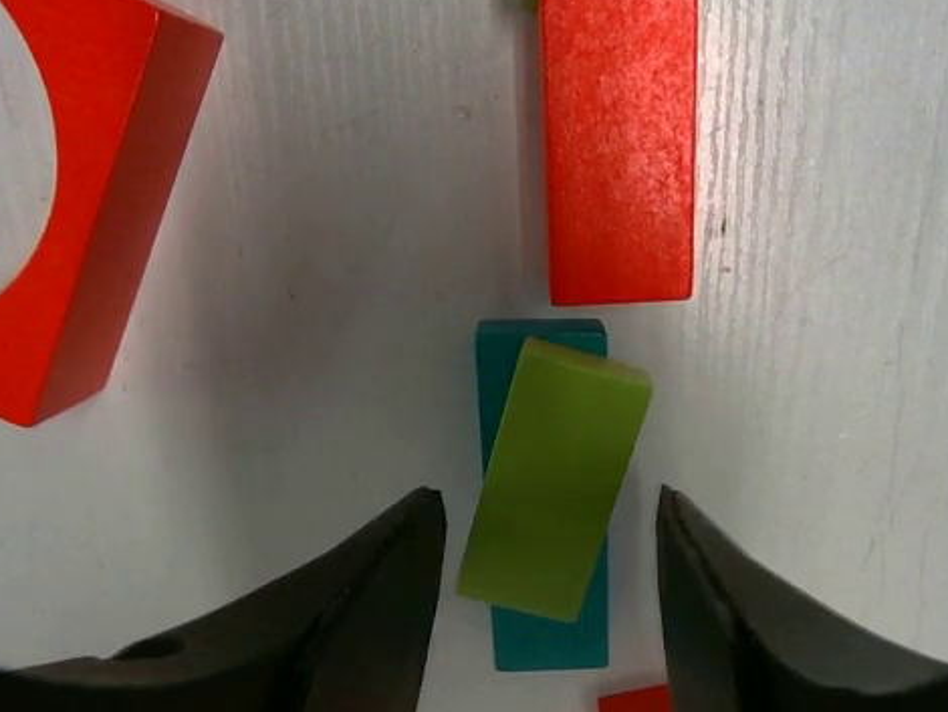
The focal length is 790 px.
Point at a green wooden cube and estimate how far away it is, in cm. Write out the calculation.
Position in the image: (573, 416)
Edges: (514, 609), (592, 356)
Size in pixels = √((592 - 514)² + (609 - 356)²) = 265 px
Actual size ≈ 5.1 cm
Distance = focal length · actual size / size in pixels = 790 · 5.1 / 265 = 15.2 cm
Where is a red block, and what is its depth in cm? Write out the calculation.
Position in the image: (618, 43)
Edges: (547, 145), (694, 145)
Size in pixels = 694 - 547 = 147 px
Actual size ≈ 2.4 cm
Distance = focal length · actual size / size in pixels = 790 · 2.4 / 147 = 12.9 cm
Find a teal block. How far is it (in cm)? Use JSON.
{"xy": [533, 644], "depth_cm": 17.0}
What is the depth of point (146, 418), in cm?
16.4
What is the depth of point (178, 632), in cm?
8.1
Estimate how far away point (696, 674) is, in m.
0.10
